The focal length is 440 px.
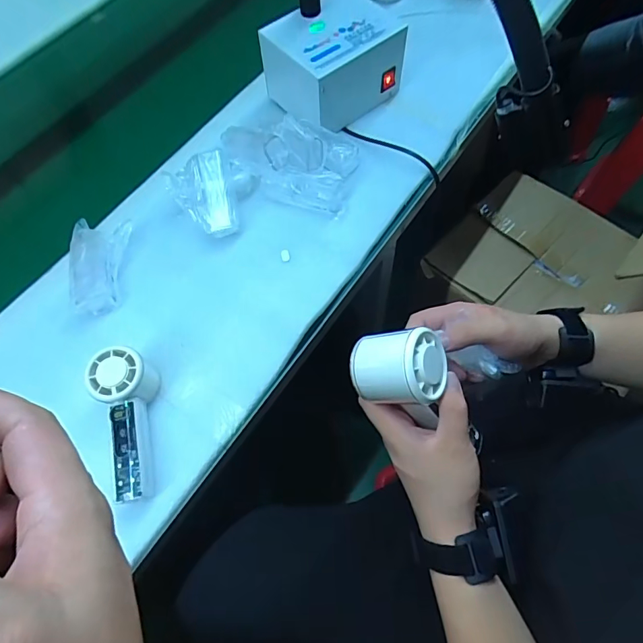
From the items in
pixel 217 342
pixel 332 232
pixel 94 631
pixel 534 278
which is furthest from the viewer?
pixel 534 278

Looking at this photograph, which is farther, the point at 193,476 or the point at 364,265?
the point at 364,265

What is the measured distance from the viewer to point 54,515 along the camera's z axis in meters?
0.15

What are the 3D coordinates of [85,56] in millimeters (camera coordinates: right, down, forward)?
(-549, -615, 1032)

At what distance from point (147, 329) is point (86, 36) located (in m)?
0.83

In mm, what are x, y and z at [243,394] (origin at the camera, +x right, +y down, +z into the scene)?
(-86, 80, 489)

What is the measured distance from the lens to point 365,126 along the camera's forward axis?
0.66 m

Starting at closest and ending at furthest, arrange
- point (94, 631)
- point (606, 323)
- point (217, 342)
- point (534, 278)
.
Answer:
point (94, 631), point (606, 323), point (217, 342), point (534, 278)

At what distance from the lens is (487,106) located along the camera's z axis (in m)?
0.65

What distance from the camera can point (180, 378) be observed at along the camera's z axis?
49.9 cm

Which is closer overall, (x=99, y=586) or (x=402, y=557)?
(x=99, y=586)

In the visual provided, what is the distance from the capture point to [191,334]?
51.8cm

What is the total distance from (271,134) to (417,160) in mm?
199

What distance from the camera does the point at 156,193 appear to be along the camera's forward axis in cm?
55.7

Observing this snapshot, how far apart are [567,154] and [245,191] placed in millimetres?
890

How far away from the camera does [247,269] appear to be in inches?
21.41

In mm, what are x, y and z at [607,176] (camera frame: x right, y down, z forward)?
(664, -336, 1032)

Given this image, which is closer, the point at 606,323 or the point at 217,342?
the point at 606,323

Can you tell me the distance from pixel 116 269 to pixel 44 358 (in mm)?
145

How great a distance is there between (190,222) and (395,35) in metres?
0.36

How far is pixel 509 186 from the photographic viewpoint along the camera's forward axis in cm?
106.2

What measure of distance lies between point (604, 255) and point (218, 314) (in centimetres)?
88.4

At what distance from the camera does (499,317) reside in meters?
0.40
